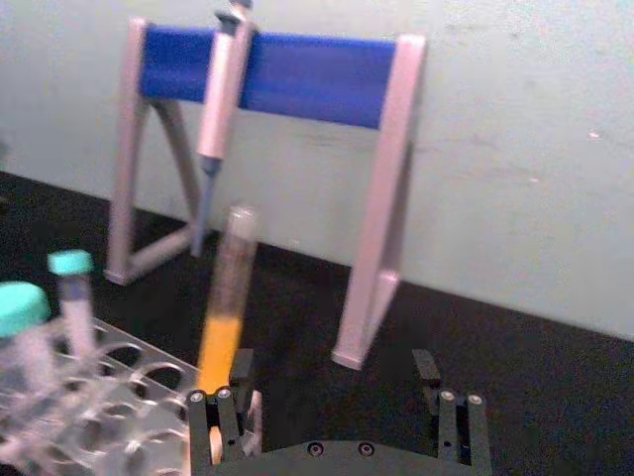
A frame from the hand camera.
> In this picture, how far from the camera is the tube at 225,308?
212 millimeters
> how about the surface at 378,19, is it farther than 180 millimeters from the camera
Yes
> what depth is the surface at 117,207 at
420 millimeters
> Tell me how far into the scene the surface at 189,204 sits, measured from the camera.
539 millimeters
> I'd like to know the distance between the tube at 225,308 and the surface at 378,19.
337 millimeters
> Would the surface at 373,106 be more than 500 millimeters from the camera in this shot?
No
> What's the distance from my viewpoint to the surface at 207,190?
362 millimeters
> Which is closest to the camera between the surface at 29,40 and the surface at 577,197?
The surface at 577,197
